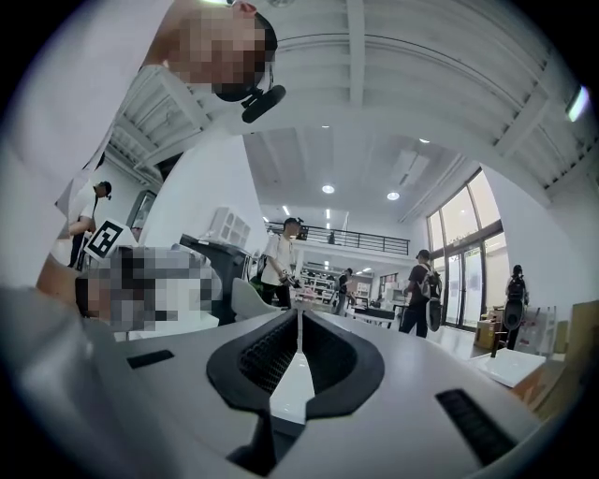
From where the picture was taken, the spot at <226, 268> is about 46 inches away.
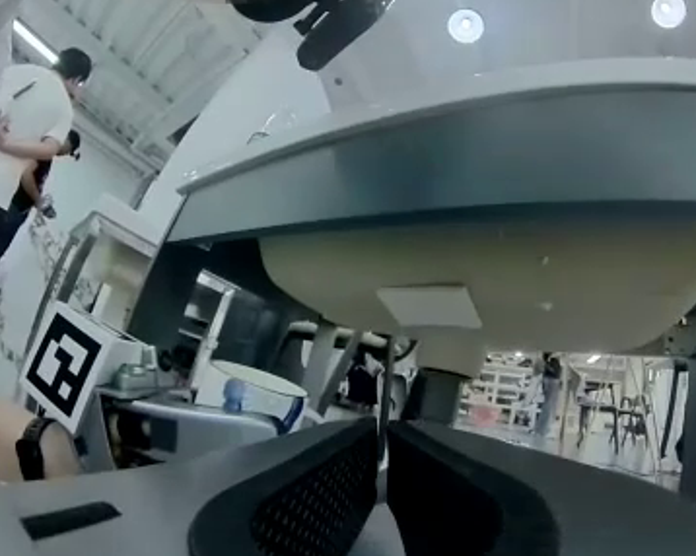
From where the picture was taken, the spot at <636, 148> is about 3 inches away.
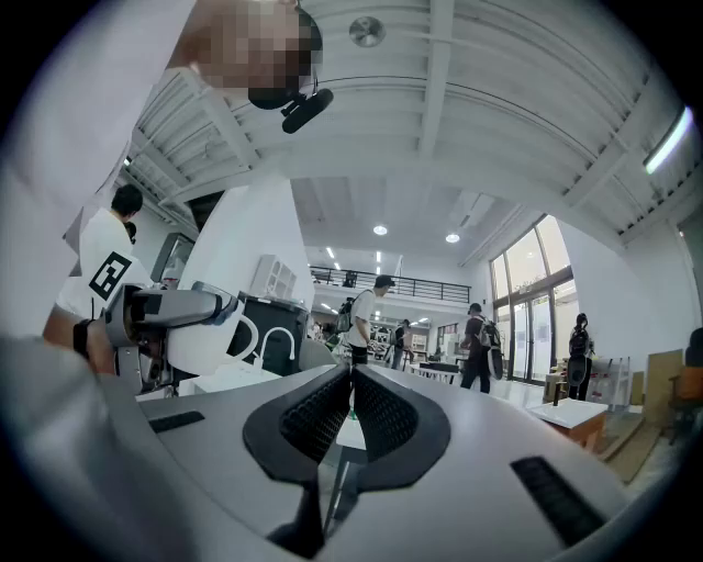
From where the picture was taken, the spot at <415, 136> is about 45 inches away.
